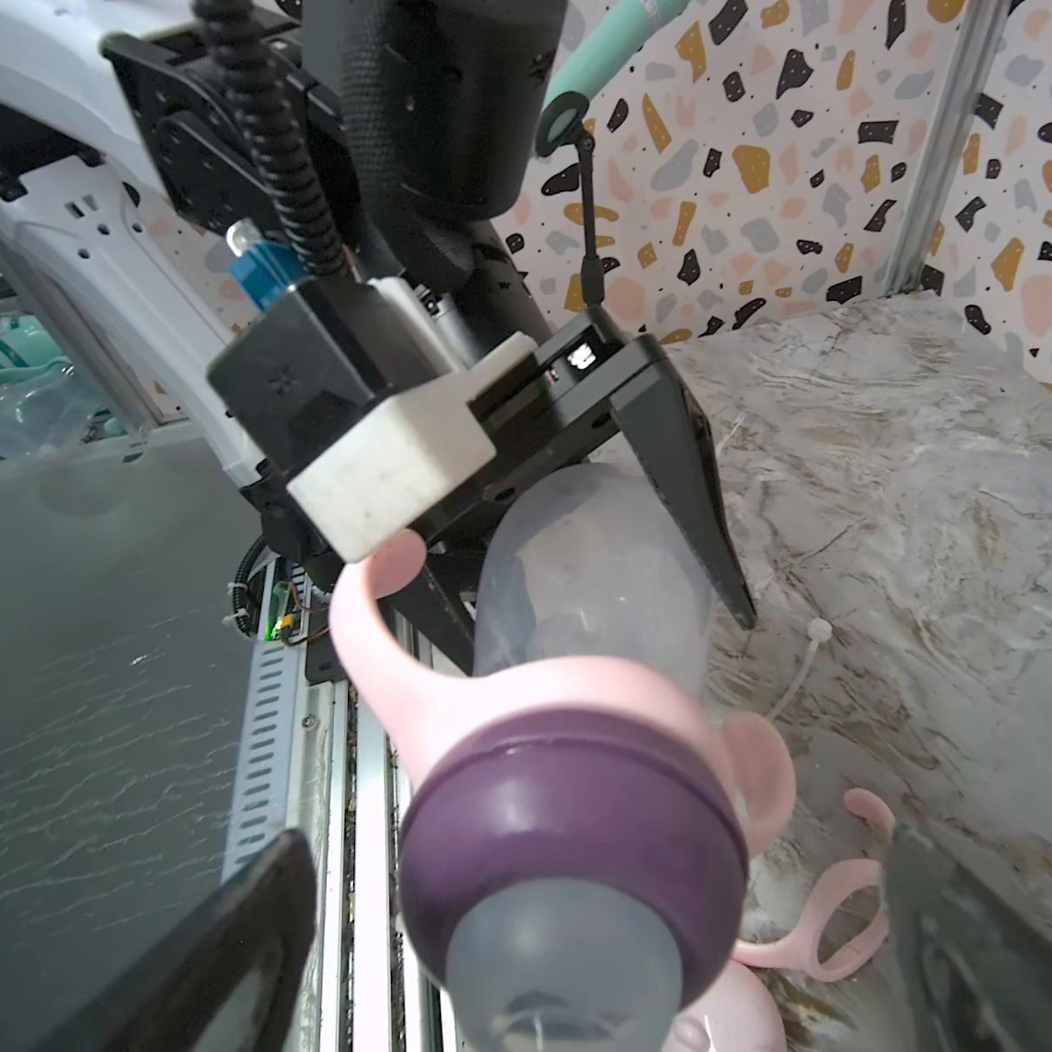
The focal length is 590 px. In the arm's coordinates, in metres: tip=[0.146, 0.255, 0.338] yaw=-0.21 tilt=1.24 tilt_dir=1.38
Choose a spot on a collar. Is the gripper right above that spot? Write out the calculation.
Collar: pixel (576, 828)
Going straight down, the gripper lands at: (606, 858)
Gap right in the picture: about -0.004 m
Gap up in the picture: about -0.001 m
Picture right, in the arm's axes = (cos(yaw), sin(yaw)) = (cos(-0.21), sin(-0.21)) = (0.978, -0.208)
Picture up, in the arm's axes = (-sin(yaw), cos(yaw)) = (0.208, 0.978)
Move = gap right * picture right + gap up * picture up = -0.004 * (0.978, -0.208) + (-0.001) * (0.208, 0.978) = (-0.004, 0.000) m
New position = tip + move = (0.146, 0.255) + (-0.004, 0.000) = (0.142, 0.255) m
Length of the move = sqrt((-0.004)^2 + 0.000^2) = 0.004 m
Lined up (within 0.02 m)? 0.004 < 0.02, so yes
